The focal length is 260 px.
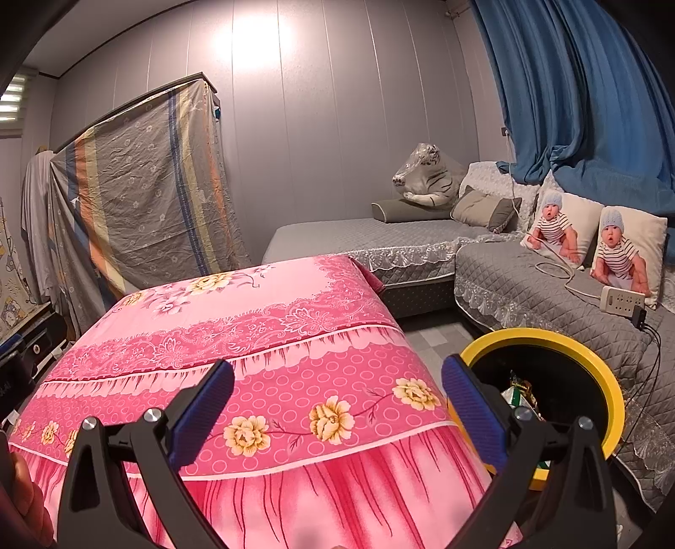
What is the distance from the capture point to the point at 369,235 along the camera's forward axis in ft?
4.82

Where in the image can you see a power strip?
(622,300)

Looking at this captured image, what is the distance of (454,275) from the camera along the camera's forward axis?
47.15 inches

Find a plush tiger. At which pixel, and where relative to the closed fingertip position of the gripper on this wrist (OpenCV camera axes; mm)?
[426, 178], offset (692, -885, 1675)

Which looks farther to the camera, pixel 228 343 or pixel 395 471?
pixel 228 343

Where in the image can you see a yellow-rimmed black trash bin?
[599,363]

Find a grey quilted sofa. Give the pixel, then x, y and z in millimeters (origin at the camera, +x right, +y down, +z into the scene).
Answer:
(527,279), at (690, -29, 754)

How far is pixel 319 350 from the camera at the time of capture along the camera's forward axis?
0.32 m

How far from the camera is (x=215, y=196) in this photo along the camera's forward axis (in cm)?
134.5

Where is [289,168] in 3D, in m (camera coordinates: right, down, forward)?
(-0.371, -0.922, 1.837)

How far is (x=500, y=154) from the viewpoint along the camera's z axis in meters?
1.73

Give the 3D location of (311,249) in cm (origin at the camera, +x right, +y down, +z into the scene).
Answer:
(-12.7, -18.8, 127.6)

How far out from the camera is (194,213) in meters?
1.33

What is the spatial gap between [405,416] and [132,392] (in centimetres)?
35.1

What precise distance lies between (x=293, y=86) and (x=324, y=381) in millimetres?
2153

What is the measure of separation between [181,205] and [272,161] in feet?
2.67

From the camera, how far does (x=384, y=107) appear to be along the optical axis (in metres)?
1.75

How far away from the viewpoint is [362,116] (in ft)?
5.77

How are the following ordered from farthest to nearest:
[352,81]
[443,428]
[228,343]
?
[352,81] > [228,343] > [443,428]

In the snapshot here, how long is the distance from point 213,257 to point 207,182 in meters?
0.46

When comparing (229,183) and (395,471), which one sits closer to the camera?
(395,471)
